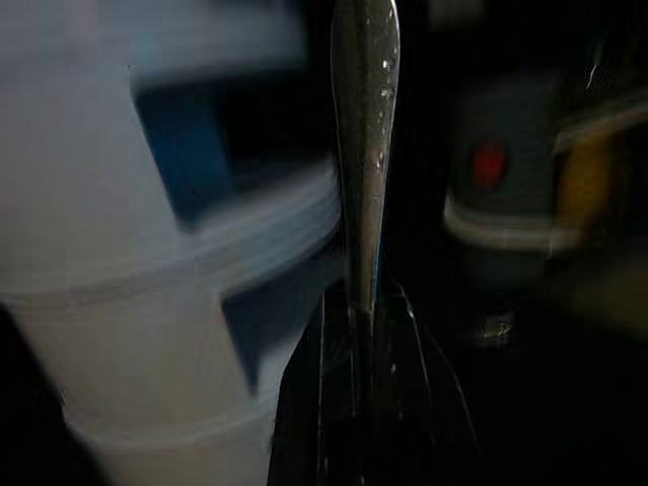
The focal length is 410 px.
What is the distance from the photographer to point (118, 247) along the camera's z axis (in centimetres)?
19.4

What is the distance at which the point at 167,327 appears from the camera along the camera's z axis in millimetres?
212

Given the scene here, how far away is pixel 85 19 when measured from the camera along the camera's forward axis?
0.539 feet

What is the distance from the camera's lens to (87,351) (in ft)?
0.711

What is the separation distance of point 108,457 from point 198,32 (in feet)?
0.812

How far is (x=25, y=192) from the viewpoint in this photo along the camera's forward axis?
7.23 inches

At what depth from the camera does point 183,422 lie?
23.3cm

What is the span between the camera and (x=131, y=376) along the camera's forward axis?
0.221 m

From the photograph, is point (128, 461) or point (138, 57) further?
point (128, 461)

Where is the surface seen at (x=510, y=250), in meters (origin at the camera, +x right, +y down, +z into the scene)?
(0.219, 0.008, 0.480)

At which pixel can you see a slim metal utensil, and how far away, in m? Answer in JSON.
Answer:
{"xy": [363, 152], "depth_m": 0.078}

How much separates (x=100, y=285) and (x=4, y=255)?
50 mm

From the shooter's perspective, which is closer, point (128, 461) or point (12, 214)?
point (12, 214)

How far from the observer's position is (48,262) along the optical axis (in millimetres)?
197

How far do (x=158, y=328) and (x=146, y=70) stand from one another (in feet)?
0.403

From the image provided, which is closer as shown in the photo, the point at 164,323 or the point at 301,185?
the point at 164,323

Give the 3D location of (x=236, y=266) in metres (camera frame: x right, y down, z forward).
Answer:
(-0.047, 0.012, 0.223)

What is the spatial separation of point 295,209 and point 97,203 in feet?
0.348
